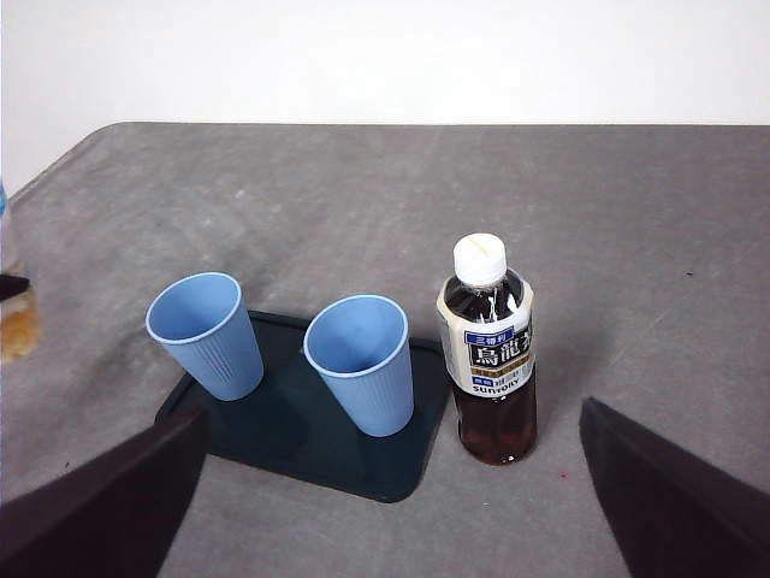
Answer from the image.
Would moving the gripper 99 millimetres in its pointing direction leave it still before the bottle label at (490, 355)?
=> Yes
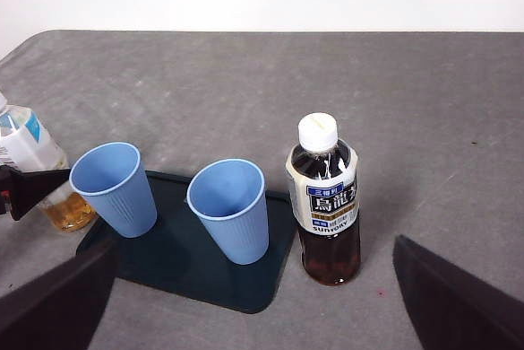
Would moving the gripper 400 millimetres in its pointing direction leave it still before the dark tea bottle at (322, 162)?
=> No
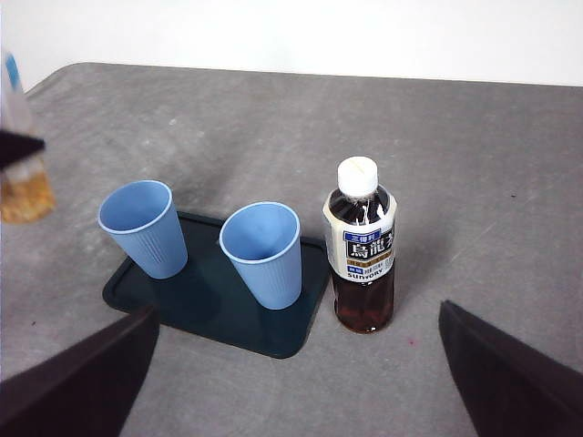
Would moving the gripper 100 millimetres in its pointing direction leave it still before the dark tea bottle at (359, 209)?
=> Yes
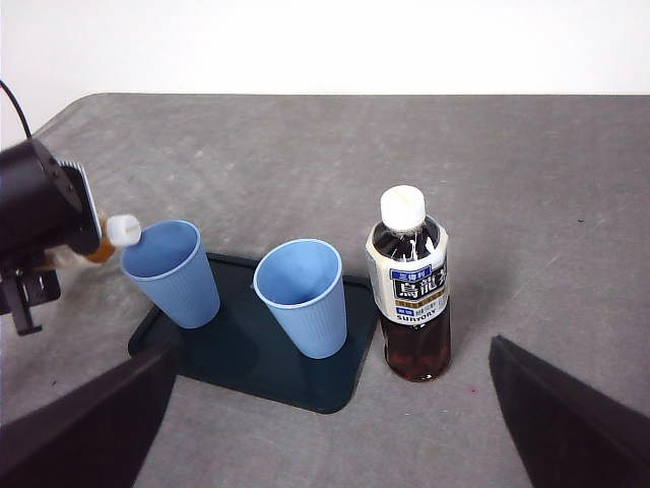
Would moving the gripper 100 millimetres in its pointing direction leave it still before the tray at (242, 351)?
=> Yes
